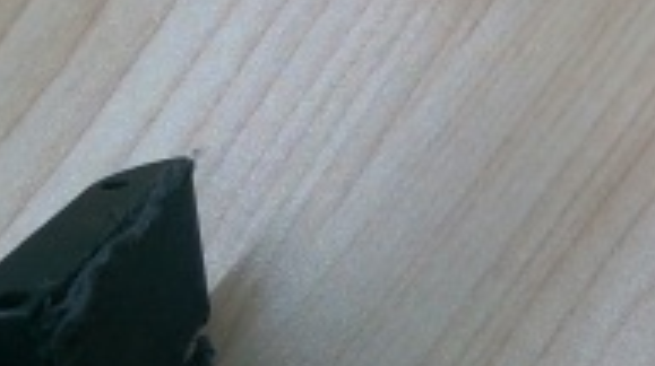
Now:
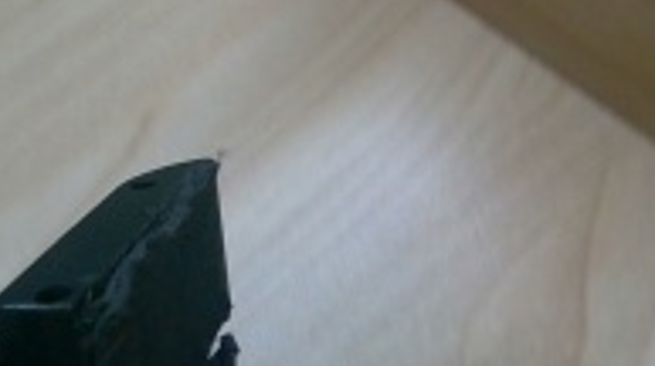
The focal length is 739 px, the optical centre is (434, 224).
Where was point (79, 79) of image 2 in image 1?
out of view
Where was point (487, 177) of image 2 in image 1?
out of view
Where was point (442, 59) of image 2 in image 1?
out of view
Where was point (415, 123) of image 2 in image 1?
out of view
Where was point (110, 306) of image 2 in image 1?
on the gripper
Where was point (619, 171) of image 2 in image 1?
out of view
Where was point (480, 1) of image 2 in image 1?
out of view
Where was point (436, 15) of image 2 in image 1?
out of view
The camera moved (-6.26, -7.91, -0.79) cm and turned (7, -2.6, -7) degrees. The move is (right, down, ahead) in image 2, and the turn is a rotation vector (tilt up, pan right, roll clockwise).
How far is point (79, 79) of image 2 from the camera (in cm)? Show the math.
Match in image 1: out of view, so can't triangulate
Depth by eye ≈ 18.9 cm
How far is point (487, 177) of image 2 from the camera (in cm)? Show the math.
Match in image 1: out of view, so can't triangulate
Depth by eye ≈ 17.5 cm
